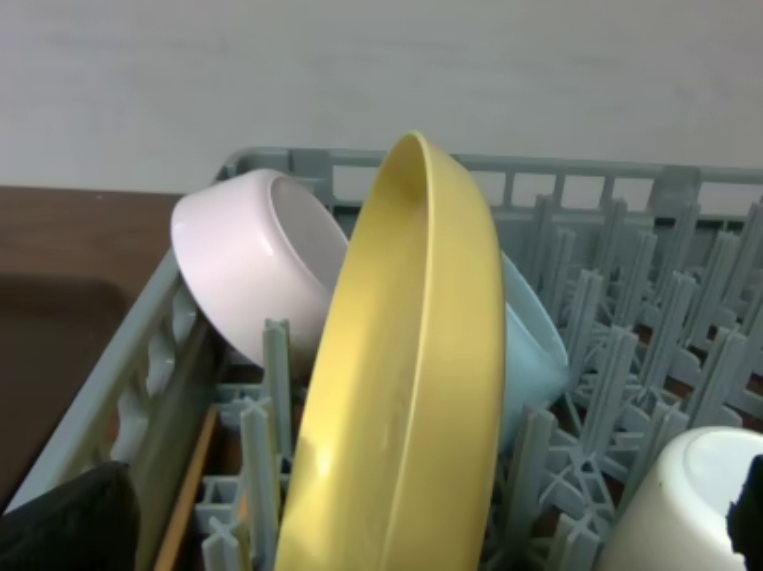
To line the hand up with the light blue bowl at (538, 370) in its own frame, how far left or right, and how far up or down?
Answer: right 4.8 cm; down 7.1 cm
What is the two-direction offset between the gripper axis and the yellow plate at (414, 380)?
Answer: left 0.2 cm; up 1.5 cm
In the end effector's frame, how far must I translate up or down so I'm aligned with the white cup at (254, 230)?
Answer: down 2.5 cm
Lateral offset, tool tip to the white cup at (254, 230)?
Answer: left 8.5 cm
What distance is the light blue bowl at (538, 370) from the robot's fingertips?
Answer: 17.7 cm
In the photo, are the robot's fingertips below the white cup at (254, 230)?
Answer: yes
